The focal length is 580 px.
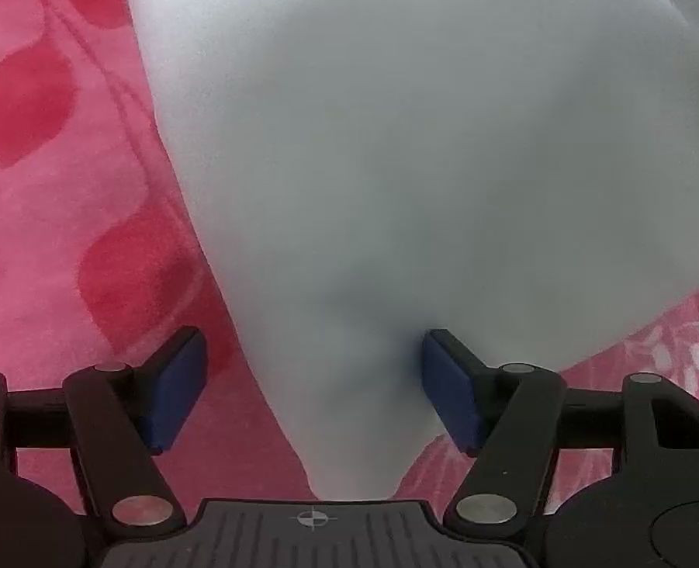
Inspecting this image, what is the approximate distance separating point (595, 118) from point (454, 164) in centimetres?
5.6

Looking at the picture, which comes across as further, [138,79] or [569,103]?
[138,79]

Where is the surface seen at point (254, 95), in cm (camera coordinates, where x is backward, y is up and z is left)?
(-14.5, 4.9, 2.5)

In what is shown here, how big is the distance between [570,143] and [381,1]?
7.3cm

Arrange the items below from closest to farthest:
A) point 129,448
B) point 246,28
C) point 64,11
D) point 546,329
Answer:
point 129,448 < point 246,28 < point 546,329 < point 64,11

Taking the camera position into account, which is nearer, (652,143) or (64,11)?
(652,143)

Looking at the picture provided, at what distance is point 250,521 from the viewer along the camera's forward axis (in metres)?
0.06

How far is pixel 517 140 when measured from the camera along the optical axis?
6.56 inches

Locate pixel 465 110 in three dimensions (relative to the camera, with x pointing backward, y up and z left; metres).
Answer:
(-0.161, 0.049, -0.034)

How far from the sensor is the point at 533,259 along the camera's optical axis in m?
0.17

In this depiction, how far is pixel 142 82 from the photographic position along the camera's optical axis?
240 millimetres

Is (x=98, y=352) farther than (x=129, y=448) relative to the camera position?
Yes

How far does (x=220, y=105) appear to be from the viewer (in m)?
0.14

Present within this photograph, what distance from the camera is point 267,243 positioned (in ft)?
0.49

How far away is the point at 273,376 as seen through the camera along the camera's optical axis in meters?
0.16

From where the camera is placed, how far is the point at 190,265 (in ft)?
0.80

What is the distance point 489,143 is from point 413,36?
0.124 ft

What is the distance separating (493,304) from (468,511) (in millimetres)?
109

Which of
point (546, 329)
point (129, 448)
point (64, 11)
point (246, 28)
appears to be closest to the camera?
point (129, 448)

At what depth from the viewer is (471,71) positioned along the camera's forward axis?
16.1 cm

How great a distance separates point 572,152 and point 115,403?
0.491 ft

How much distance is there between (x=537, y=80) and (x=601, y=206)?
0.05 metres

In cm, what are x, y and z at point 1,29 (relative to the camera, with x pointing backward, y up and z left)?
(-21.8, 11.5, 16.2)
